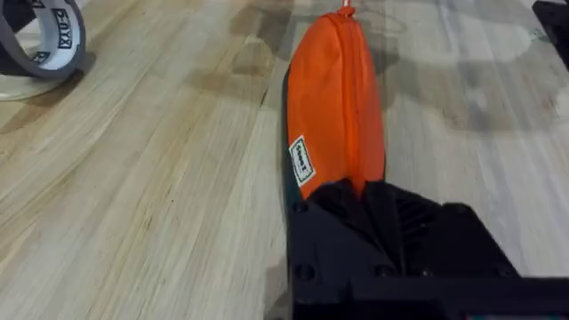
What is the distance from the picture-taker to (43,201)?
0.859ft

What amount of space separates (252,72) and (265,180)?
15.2 cm

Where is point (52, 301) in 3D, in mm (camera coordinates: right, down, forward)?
(-154, 93, 218)

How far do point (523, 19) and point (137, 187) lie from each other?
603mm

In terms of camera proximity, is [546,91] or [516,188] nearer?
[516,188]

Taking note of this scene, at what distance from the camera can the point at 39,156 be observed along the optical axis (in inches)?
11.36

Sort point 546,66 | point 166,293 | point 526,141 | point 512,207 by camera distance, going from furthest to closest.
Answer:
1. point 546,66
2. point 526,141
3. point 512,207
4. point 166,293

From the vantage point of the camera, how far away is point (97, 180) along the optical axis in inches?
10.92

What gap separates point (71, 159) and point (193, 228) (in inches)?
5.23

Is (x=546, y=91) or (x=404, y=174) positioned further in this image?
(x=546, y=91)

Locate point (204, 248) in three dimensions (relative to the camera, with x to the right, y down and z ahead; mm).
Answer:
(-60, 65, 248)

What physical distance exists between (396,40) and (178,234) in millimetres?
378

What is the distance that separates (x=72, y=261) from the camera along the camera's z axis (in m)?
0.235

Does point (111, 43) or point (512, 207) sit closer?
point (512, 207)

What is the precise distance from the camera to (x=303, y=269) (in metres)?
0.107

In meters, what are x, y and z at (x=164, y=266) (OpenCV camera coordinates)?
(-0.087, 0.075, 0.237)

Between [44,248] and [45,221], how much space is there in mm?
23

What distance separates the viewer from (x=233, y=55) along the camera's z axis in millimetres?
397

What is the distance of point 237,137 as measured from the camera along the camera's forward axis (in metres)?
0.318

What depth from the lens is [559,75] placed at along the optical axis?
422 mm

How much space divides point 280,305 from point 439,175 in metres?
0.192

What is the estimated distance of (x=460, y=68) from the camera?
0.416 metres

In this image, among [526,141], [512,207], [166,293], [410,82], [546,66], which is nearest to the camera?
[166,293]
